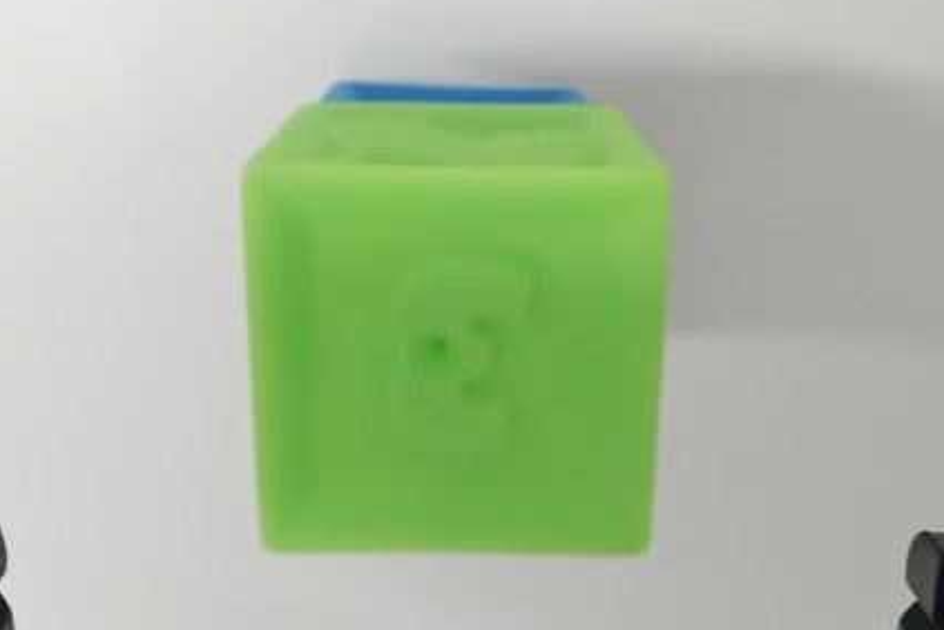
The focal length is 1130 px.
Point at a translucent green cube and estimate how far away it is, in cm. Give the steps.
Position in the image: (458, 264)
Endpoints: (251, 326), (664, 330)
Apparent span = sqrt((664 - 251)^2 + (330 - 326)^2) = 413 px
Physical span: about 5.4 cm
Distance = focal length * physical span / apparent span = 1130 * 5.4 / 413 = 14.8 cm
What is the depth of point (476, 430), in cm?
15.1
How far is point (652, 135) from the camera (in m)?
0.243
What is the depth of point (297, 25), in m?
0.237
